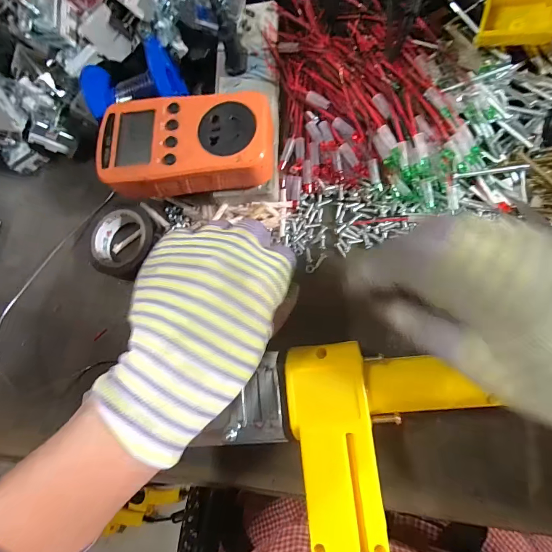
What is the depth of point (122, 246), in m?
0.271
